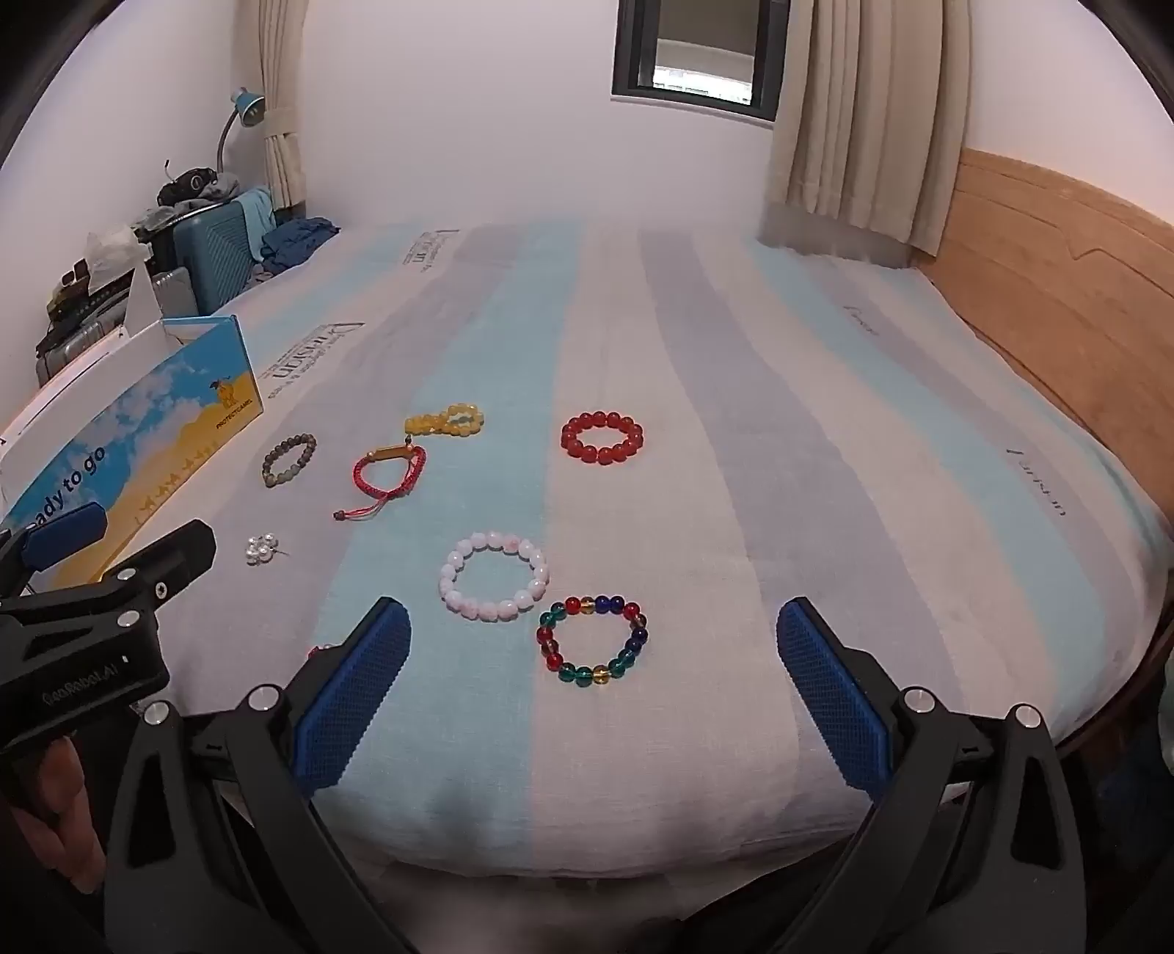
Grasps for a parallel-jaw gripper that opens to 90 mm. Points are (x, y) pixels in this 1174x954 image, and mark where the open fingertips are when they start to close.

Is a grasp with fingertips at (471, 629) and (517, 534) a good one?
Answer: Yes

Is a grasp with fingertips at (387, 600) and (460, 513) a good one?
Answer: No

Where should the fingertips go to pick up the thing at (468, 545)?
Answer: [[463, 632], [519, 531]]

